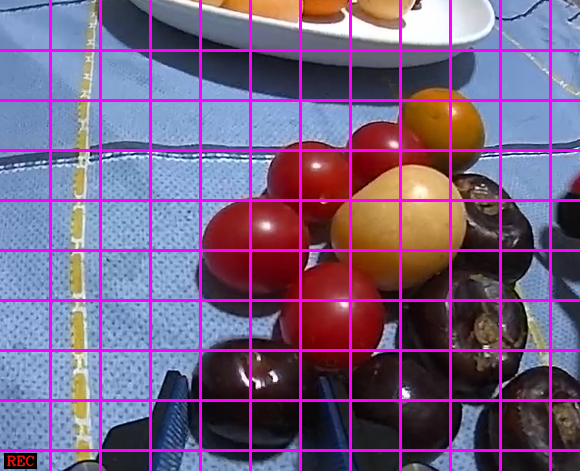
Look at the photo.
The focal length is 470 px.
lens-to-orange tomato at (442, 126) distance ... 18 cm
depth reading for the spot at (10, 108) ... 19 cm
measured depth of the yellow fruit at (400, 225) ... 13 cm
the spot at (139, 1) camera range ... 21 cm
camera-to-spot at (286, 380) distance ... 11 cm
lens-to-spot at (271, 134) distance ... 20 cm
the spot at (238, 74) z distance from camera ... 22 cm
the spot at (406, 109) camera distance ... 19 cm
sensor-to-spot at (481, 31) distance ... 24 cm
